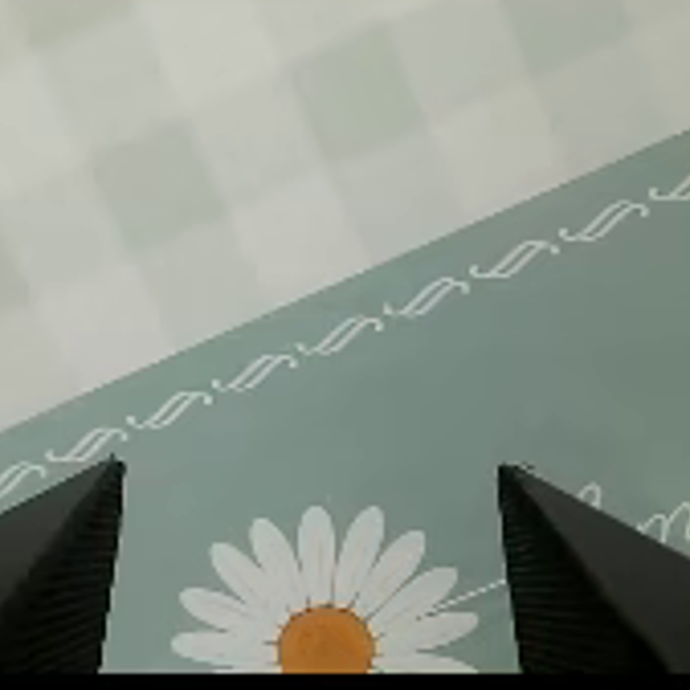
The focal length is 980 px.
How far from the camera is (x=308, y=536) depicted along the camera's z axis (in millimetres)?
380

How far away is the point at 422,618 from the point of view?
38.7cm

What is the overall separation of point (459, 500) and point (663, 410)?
84 mm

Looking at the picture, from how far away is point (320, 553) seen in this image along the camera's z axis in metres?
0.381

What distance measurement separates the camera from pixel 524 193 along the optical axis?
14.08 inches

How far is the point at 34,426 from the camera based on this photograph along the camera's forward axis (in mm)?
369

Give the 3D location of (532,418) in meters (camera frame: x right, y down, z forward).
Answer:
(0.071, 0.028, 0.374)

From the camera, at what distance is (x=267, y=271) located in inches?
14.18

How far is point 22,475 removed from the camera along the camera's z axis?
0.372 m

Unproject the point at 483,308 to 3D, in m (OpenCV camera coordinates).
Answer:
(0.051, -0.014, 0.365)

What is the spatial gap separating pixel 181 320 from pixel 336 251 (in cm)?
6.3

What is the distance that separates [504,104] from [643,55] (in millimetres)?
51

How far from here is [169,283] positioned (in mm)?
360

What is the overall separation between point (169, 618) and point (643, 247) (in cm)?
23.0

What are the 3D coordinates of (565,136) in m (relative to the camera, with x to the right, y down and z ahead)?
(0.079, -0.075, 0.354)

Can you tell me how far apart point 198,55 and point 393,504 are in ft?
0.595

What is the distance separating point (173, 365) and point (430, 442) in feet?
0.333

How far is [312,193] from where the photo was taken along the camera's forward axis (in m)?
0.355
